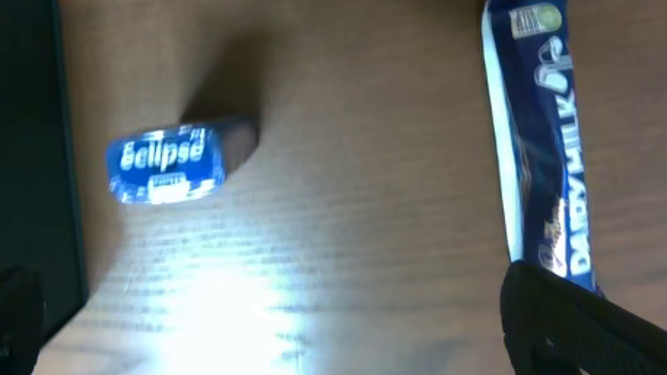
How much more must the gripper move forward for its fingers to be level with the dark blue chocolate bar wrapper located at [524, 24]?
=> approximately 11.5 cm
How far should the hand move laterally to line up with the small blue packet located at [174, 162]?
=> 3.0 cm to the left
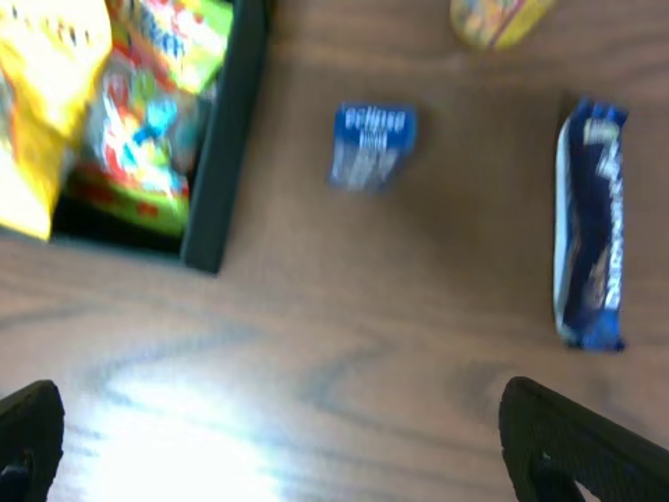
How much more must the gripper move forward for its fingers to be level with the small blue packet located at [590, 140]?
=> approximately 20.2 cm
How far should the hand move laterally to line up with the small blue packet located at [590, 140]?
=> 18.8 cm to the right
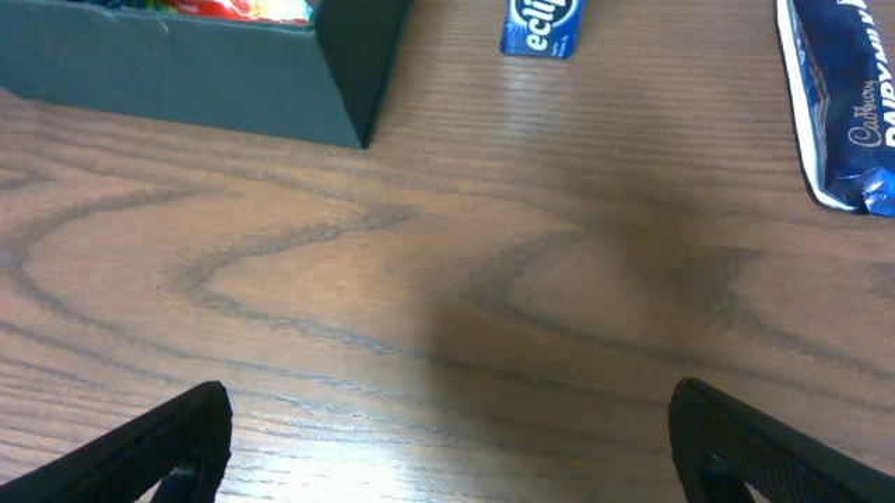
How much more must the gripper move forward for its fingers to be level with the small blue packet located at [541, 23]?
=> approximately 18.0 cm
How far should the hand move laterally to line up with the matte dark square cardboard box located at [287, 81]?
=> 6.6 cm to the left
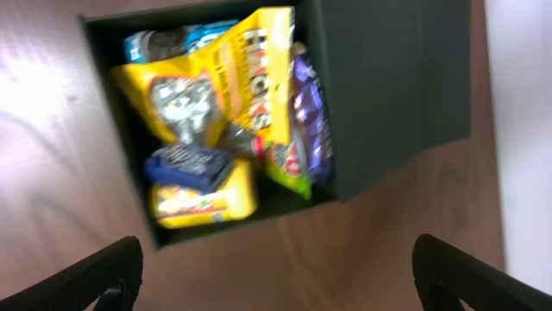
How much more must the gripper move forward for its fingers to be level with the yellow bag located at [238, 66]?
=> approximately 16.8 cm
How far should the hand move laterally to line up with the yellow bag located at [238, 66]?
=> 3.0 cm to the left
